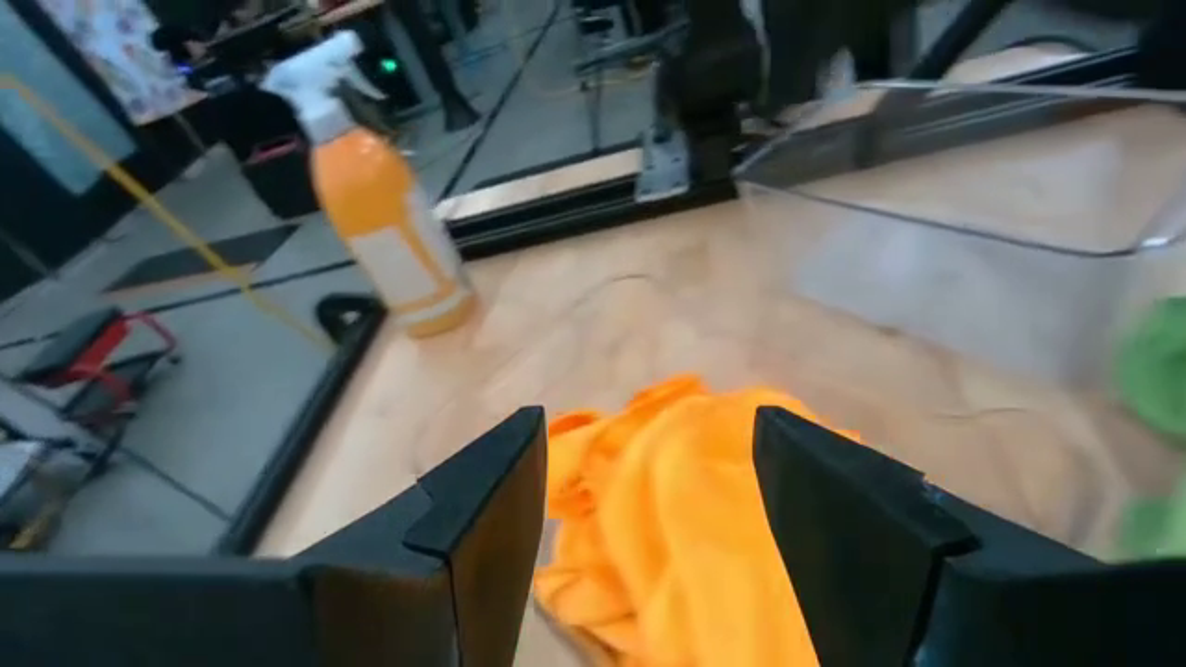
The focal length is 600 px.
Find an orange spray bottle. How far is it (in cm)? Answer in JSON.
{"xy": [377, 206], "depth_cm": 50.4}
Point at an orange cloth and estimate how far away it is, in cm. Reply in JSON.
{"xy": [664, 580], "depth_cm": 24.0}
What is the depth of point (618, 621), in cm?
26.4
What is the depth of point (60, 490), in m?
2.308
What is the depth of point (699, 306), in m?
0.488
